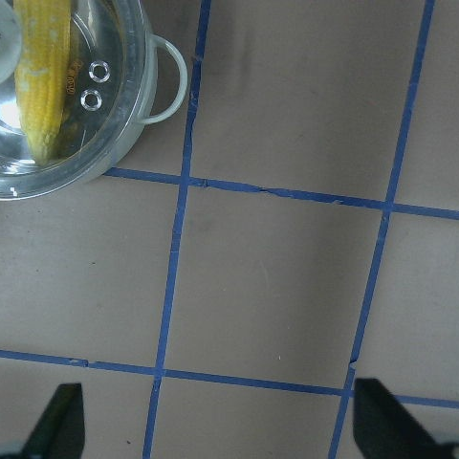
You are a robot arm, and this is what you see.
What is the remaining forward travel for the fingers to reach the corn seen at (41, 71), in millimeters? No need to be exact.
244 millimetres

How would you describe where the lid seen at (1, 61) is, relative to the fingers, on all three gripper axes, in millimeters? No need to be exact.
142 millimetres left, 159 millimetres up and 176 millimetres forward

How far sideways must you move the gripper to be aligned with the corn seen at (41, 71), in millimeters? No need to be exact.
135 millimetres left

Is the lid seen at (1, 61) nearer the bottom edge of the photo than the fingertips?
no

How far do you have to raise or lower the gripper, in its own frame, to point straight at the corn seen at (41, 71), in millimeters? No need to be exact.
169 millimetres up

